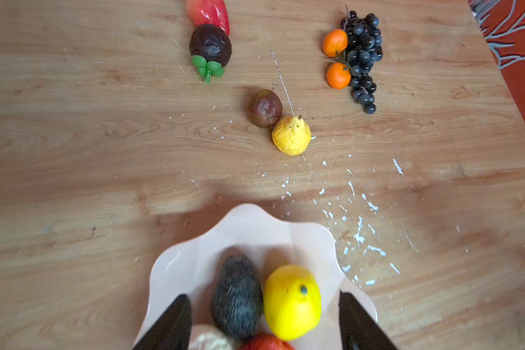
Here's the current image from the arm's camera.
Operator: With y measured upward from the image's bottom edge, is the y of the avocado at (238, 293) less than the y of the strawberry at (205, 5)?
Robot: yes
Operator: Making a collage where they overlap and the real depth order is kept, which of the strawberry at (205, 5) or the avocado goes in front?
Robot: the avocado
Operator: With only the camera's flash lighting them and equally reflective surfaces, which should I tell someone will look brighter, the strawberry at (205, 5) or the avocado?
Robot: the avocado
